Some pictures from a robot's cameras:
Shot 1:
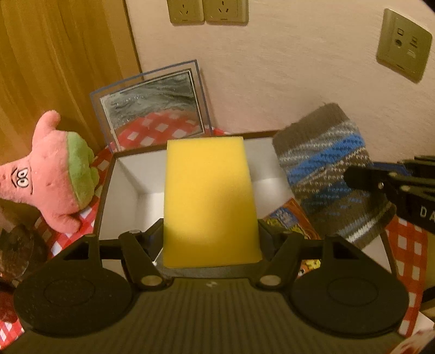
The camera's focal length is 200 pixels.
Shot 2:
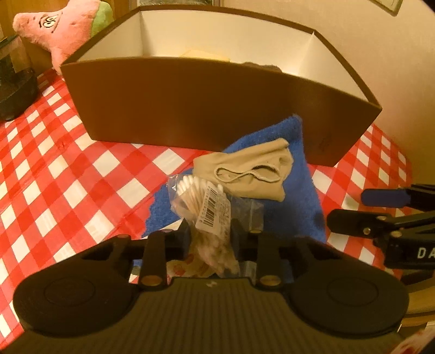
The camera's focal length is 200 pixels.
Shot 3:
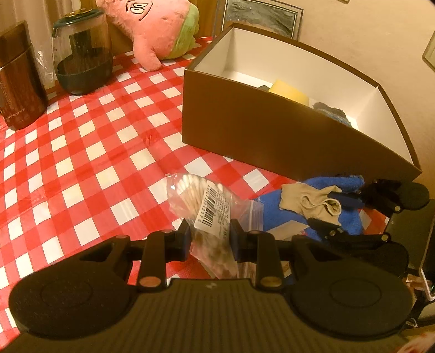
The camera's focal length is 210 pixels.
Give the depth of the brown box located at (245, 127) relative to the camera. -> 229 millimeters from the camera.
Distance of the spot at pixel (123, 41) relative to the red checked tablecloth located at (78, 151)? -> Looks like 314 millimeters.
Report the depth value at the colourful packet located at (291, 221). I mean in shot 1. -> About 304 millimeters.
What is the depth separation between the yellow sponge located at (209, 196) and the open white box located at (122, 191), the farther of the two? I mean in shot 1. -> That's about 151 millimeters.
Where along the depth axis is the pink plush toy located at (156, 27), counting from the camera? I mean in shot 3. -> It's roughly 310 millimeters from the lens.
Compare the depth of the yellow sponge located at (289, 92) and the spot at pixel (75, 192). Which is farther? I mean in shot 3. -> The yellow sponge located at (289, 92) is further.
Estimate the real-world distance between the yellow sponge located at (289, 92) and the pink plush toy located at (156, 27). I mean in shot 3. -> My estimate is 279 millimeters.
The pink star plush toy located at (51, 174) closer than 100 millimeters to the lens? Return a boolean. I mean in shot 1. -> False
